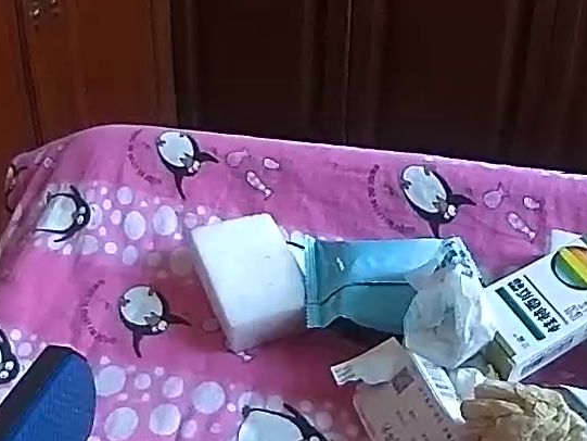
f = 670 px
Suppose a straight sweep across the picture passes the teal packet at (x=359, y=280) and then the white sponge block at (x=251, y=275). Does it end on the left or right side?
left

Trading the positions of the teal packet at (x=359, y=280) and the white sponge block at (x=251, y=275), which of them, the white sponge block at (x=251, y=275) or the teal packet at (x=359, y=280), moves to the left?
the teal packet

